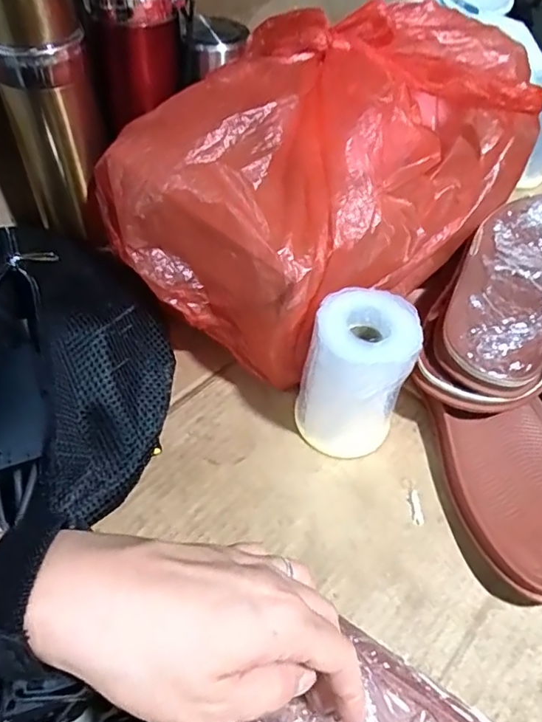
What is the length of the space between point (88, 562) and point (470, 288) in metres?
0.33

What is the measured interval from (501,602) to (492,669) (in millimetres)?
39

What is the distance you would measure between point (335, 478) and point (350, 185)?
7.68 inches

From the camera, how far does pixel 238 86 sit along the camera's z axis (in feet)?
1.21

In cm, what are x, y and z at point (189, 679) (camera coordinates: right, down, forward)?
(-3.0, 11.7, 19.5)

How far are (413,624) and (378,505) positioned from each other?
7.4 cm

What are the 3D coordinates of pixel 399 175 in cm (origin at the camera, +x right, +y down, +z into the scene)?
(9.0, -13.0, 36.9)

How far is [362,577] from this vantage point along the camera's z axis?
329 mm

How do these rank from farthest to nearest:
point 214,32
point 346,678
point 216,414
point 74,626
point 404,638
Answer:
point 214,32 → point 216,414 → point 404,638 → point 346,678 → point 74,626

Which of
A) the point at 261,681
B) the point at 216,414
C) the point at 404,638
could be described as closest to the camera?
the point at 261,681

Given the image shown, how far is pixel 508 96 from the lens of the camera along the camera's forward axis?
0.34 metres

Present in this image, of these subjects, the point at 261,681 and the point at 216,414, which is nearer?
the point at 261,681

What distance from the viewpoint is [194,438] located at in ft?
1.25

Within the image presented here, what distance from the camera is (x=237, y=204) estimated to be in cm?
32.3

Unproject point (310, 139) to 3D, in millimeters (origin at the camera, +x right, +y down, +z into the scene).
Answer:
(26, -147, 348)

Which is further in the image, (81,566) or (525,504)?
(525,504)

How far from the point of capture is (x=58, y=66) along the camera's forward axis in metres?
0.36

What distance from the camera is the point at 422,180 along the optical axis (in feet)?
1.20

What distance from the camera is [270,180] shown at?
33.6 centimetres

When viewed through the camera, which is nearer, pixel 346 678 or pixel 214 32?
pixel 346 678

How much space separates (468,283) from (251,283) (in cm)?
18.4

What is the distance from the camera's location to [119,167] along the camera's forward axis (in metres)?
0.37

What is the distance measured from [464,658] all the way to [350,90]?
14.10 inches
